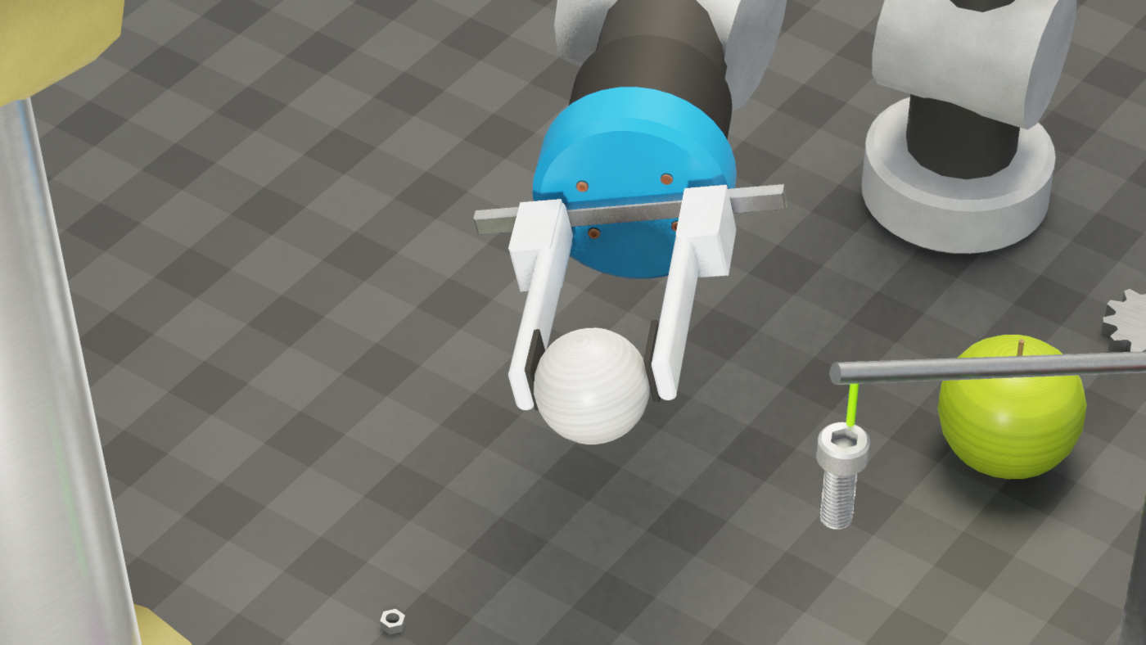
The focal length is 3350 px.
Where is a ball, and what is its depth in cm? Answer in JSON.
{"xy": [591, 385], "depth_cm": 121.1}
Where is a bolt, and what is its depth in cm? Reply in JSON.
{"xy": [841, 471], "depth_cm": 118.8}
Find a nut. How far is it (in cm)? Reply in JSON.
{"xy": [390, 617], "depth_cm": 146.4}
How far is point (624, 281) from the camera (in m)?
1.63
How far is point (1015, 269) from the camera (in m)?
1.65
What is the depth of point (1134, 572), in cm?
132.1
